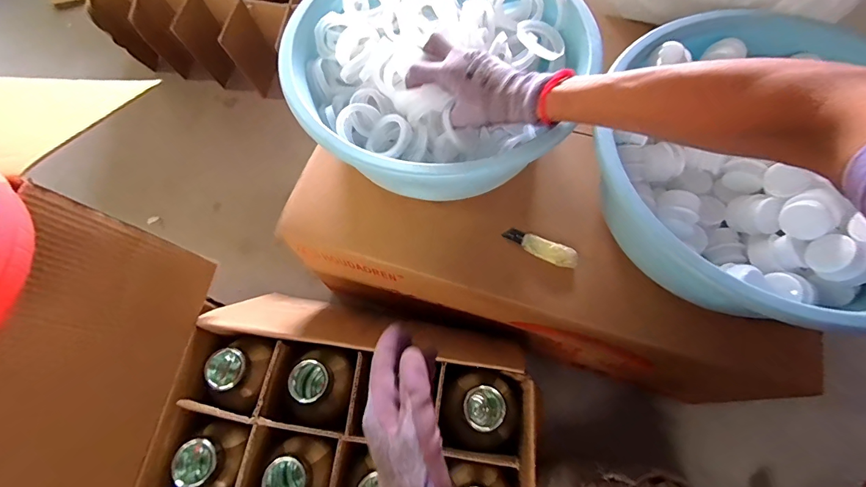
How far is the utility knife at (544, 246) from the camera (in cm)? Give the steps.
Edges: (503, 232), (577, 262)
Real span parallel to the image plane ≈ 10.1 cm
Span in pixels = √((577 − 503)² + (262 − 232)²) = 80 px
Focal length ≈ 400 px
Distance from the camera = focal length × real span / span in pixels = 400 × 10.1 / 80 = 50.5 cm
